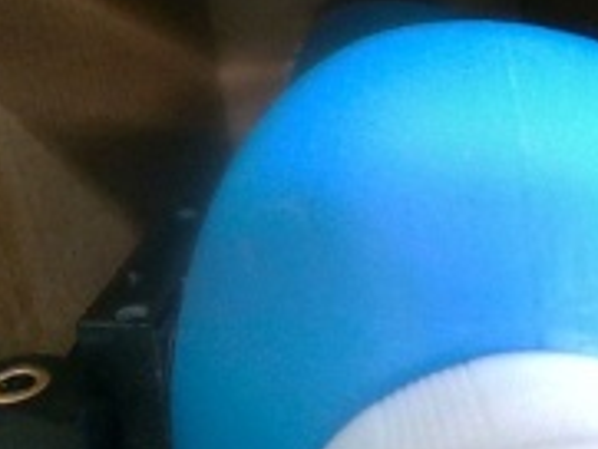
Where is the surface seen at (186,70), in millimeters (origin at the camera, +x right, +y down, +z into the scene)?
(-28, -38, 180)

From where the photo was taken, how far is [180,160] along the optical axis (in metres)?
0.17

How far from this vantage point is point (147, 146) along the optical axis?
144mm

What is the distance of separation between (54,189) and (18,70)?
0.02 meters

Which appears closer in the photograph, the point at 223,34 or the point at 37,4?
the point at 37,4

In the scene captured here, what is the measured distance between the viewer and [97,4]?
125mm

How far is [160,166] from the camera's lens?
15.2 cm

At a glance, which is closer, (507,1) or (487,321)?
(487,321)

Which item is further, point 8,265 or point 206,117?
point 206,117

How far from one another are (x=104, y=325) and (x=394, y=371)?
0.110 ft

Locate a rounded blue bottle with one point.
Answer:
(487, 236)

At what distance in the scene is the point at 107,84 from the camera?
126 mm

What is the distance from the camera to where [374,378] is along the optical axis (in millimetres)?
69

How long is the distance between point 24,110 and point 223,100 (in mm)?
124

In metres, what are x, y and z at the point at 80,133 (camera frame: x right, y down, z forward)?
(-0.033, -0.014, 0.113)

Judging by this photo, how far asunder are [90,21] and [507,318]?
8.9 cm

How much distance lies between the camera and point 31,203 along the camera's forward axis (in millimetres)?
94

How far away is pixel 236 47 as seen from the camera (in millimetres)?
212
